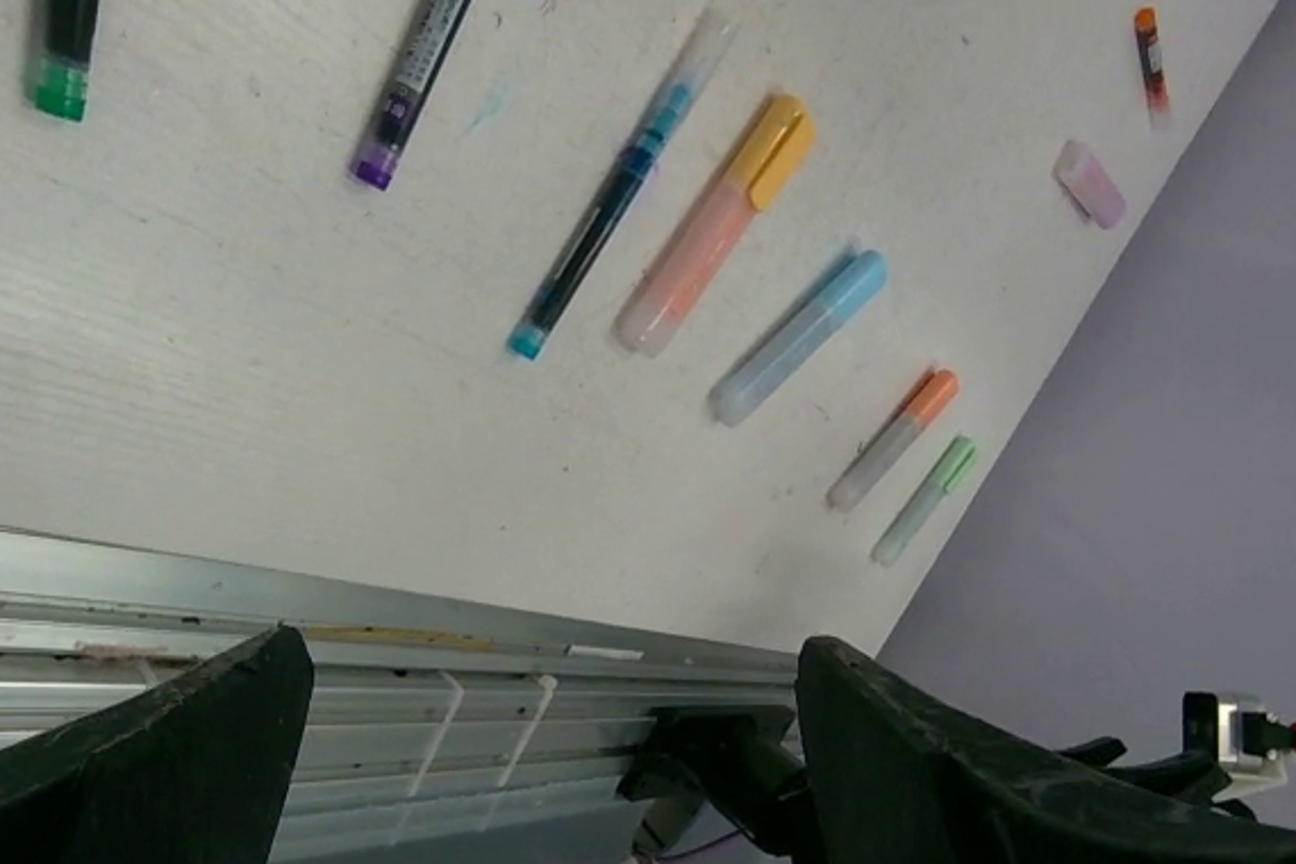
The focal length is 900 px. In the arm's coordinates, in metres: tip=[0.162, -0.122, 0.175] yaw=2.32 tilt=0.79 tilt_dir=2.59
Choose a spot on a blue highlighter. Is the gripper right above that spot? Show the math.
Blue highlighter: at (751, 383)
Spot straight below the gripper: (145, 340)
Gap right in the picture ≈ 0.262 m
Gap up in the picture ≈ -0.109 m
Picture right, in the arm's axes = (cos(yaw), sin(yaw)) = (cos(2.32), sin(2.32)) = (-0.681, 0.732)
Picture up, in the arm's axes = (-sin(yaw), cos(yaw)) = (-0.732, -0.681)
Move = gap right × picture right + gap up × picture up = 0.262 × (-0.681, 0.732) + (-0.109) × (-0.732, -0.681) = (-0.099, 0.266) m
Target = tip + move = (0.162, -0.122) + (-0.099, 0.266) = (0.063, 0.144) m
Length of the move = √((-0.099)² + 0.266²) = 0.284 m
Lined up (within 0.02 m)? 0.284 ≥ 0.02, so no
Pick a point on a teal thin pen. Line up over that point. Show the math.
Teal thin pen: at (712, 37)
Spot straight below the gripper: (145, 340)
Gap right in the picture ≈ 0.221 m
Gap up in the picture ≈ 0.046 m
Picture right, in the arm's axes = (cos(yaw), sin(yaw)) = (cos(2.32), sin(2.32)) = (-0.681, 0.732)
Picture up, in the arm's axes = (-sin(yaw), cos(yaw)) = (-0.732, -0.681)
Move = gap right × picture right + gap up × picture up = 0.221 × (-0.681, 0.732) + 0.046 × (-0.732, -0.681) = (-0.184, 0.130) m
Target = tip + move = (0.162, -0.122) + (-0.184, 0.130) = (-0.022, 0.008) m
Length of the move = √((-0.184)² + 0.130²) = 0.225 m
Already lined up (within 0.02 m)? 0.225 ≥ 0.02, so no
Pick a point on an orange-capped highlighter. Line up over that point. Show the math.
Orange-capped highlighter: at (783, 135)
Spot straight below the gripper: (145, 340)
Gap right in the picture ≈ 0.255 m
Gap up in the picture ≈ 0.009 m
Picture right, in the arm's axes = (cos(yaw), sin(yaw)) = (cos(2.32), sin(2.32)) = (-0.681, 0.732)
Picture up, in the arm's axes = (-sin(yaw), cos(yaw)) = (-0.732, -0.681)
Move = gap right × picture right + gap up × picture up = 0.255 × (-0.681, 0.732) + 0.009 × (-0.732, -0.681) = (-0.180, 0.181) m
Target = tip + move = (0.162, -0.122) + (-0.180, 0.181) = (-0.018, 0.059) m
Length of the move = √((-0.180)² + 0.181²) = 0.255 m
Already lined up (within 0.02 m)? 0.255 ≥ 0.02, so no
